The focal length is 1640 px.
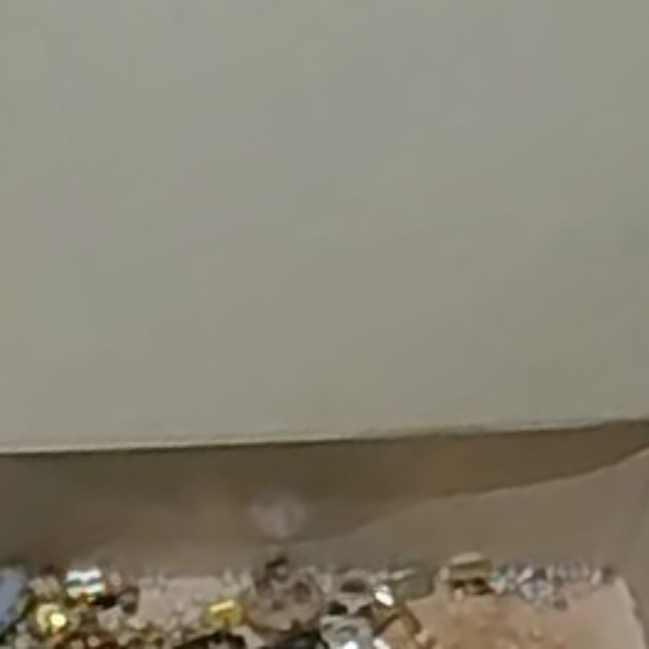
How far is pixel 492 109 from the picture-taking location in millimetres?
568

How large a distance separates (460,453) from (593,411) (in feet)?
0.202

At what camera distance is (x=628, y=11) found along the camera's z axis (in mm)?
558

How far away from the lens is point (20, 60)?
0.563 metres

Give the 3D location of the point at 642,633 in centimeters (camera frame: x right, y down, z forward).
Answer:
(12.9, 12.5, 65.8)

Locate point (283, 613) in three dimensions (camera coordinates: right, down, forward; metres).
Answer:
(-0.017, 0.118, 0.665)

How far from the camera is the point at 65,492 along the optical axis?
2.077ft

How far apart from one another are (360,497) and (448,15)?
0.195m

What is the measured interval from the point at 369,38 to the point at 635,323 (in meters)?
0.139

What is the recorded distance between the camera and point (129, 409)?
59.4 centimetres

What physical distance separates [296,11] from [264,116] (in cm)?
3.7

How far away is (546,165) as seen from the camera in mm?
574

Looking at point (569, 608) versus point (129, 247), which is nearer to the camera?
point (129, 247)

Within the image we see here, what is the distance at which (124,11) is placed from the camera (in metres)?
0.557

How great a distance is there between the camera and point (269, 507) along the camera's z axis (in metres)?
0.647

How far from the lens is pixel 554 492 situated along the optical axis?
0.765 m

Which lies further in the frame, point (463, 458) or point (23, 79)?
point (463, 458)

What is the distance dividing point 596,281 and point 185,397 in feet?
0.500

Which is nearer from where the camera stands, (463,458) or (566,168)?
(566,168)

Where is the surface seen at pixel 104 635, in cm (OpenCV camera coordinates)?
(-8.9, 12.5, 65.2)

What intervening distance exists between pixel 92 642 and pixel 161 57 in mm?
237
